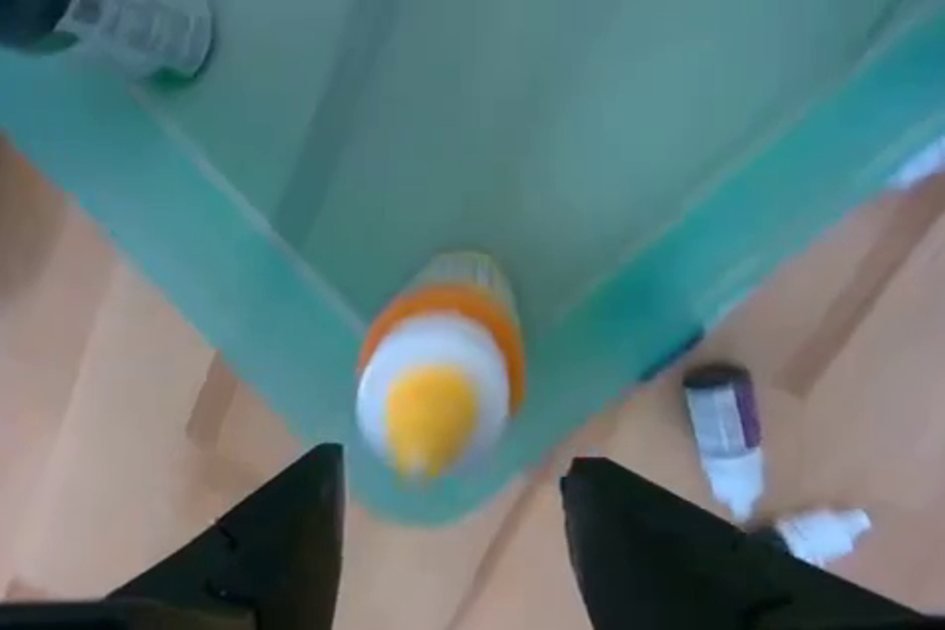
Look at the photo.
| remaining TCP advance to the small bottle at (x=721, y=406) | 7 centimetres |
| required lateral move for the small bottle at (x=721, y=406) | right |
